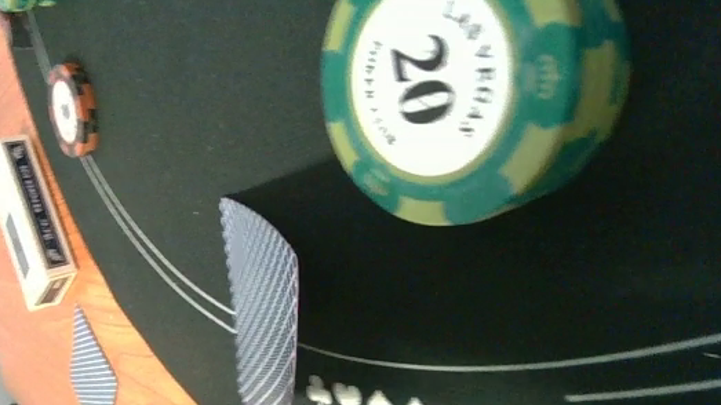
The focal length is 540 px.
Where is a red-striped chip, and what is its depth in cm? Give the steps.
Pixel: (70, 102)
Opposite edges: (68, 62), (76, 155)
Size in the image = √((76 − 68)² + (155 − 62)²) = 93 px
Actual size ≈ 3.9 cm
Distance = focal length × actual size / size in the image = 540 × 3.9 / 93 = 22.6 cm
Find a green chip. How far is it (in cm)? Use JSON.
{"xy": [450, 72], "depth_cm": 6.8}
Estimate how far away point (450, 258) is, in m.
0.101
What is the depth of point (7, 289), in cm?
49.7
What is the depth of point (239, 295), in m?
0.155
